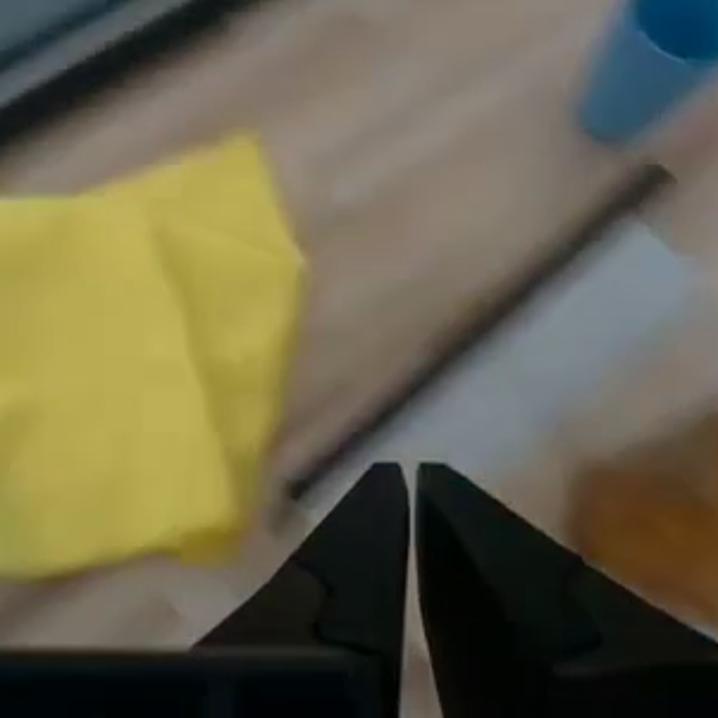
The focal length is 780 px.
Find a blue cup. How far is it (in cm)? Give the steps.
Position in the image: (681, 29)
Endpoints: (618, 12), (696, 90)
Apparent size = sqrt((696 - 618)^2 + (90 - 12)^2) = 110 px
Physical size: about 6.3 cm
Distance = focal length * physical size / apparent size = 780 * 6.3 / 110 = 44.7 cm
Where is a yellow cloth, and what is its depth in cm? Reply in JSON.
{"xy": [17, 354], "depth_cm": 43.1}
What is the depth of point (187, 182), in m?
0.48
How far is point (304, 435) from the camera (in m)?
0.45
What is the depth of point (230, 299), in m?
0.45
